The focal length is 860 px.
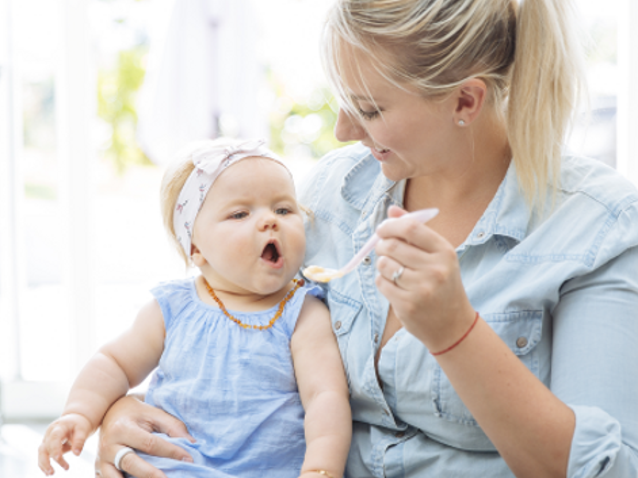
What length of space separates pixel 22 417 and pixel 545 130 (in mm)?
2855

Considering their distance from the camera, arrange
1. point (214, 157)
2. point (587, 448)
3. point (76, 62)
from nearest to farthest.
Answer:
point (587, 448), point (214, 157), point (76, 62)

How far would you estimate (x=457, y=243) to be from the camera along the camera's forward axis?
1358 millimetres

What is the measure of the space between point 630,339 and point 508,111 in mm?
404

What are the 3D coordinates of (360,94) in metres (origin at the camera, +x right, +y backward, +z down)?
(0.06, -1.31, -0.22)

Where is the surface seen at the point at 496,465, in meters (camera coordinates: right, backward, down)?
(0.24, -1.19, 0.31)

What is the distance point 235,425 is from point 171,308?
10.5 inches

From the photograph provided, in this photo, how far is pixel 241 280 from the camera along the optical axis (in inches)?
56.4

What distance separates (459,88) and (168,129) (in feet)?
7.04

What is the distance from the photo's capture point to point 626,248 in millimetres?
1147

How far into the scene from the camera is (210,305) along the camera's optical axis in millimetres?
1479

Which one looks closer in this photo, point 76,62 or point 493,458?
point 493,458

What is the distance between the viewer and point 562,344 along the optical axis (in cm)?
113

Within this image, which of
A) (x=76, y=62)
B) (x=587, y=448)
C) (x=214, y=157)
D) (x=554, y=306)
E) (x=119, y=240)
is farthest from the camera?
(x=119, y=240)

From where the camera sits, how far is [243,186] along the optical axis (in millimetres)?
1445

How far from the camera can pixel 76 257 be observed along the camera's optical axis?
3494 millimetres

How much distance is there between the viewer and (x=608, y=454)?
3.25 feet

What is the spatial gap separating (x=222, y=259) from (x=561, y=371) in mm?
581

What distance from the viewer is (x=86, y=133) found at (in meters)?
3.47

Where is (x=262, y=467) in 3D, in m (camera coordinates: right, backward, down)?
(-0.09, -1.33, 0.35)

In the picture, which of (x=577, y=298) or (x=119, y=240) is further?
(x=119, y=240)

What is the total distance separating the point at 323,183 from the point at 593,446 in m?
0.73

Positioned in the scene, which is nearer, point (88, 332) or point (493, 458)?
point (493, 458)
